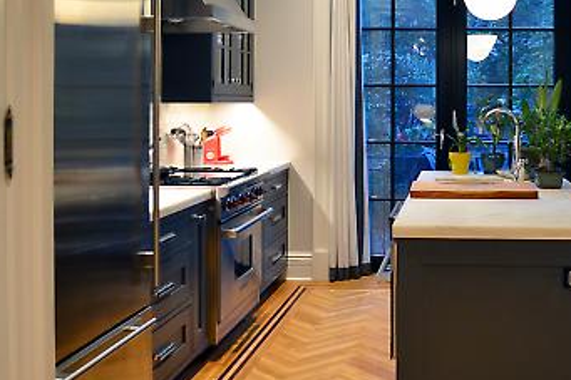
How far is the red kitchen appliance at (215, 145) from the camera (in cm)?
610.5
